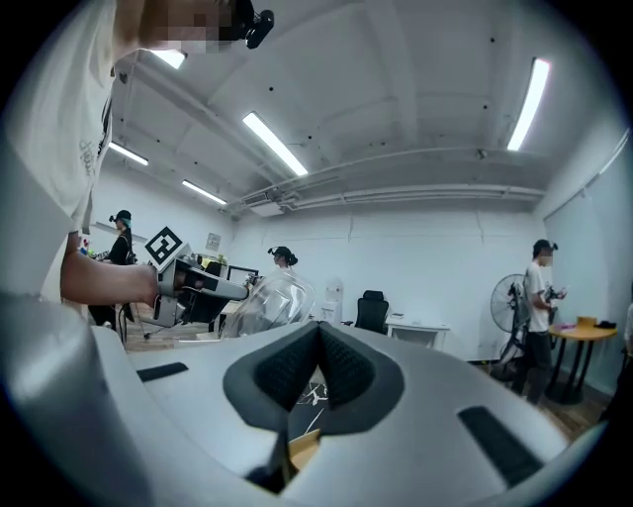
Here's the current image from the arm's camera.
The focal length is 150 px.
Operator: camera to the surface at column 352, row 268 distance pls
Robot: ~270 cm
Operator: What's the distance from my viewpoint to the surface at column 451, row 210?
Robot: ~206 cm
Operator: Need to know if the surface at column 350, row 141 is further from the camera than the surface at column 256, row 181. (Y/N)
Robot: N
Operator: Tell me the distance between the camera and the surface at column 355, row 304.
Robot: ~251 cm
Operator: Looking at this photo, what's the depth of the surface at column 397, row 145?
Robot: ~224 cm
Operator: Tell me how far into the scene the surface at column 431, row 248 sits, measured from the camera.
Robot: ~213 cm
